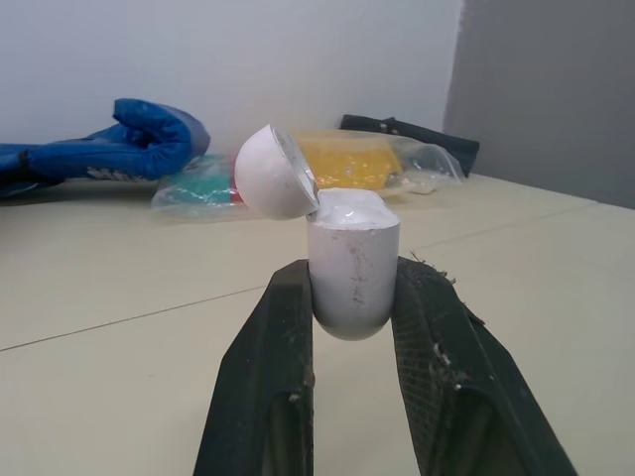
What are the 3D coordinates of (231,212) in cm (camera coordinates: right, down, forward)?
(-10.2, -2.9, 44.7)

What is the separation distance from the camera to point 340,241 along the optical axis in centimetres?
7.7

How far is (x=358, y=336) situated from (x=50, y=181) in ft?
1.855

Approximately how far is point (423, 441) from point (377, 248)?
0.037 m

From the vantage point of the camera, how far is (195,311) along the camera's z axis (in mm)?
234

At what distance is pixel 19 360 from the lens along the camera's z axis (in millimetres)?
184

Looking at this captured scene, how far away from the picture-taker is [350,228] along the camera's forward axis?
0.076 meters

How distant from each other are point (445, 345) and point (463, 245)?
1.058 feet

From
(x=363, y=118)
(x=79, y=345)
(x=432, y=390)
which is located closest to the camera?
(x=432, y=390)

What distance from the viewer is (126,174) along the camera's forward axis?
475 millimetres

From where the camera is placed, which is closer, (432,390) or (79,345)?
(432,390)

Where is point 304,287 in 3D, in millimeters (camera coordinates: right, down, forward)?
(-3, 10, 79)

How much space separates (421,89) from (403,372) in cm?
90.2

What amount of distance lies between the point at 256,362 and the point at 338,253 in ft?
0.090

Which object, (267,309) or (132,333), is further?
(132,333)

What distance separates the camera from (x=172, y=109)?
490mm

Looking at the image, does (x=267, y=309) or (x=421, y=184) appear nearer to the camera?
(x=267, y=309)

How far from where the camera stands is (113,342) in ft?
0.663

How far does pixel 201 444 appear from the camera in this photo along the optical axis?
0.053 m

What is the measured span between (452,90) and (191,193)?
70.9cm

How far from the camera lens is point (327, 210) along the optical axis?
0.082 m

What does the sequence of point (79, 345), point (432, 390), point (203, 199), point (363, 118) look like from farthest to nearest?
point (363, 118) > point (203, 199) > point (79, 345) > point (432, 390)

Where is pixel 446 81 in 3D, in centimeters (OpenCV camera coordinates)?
(30.9, -37.3, 89.7)
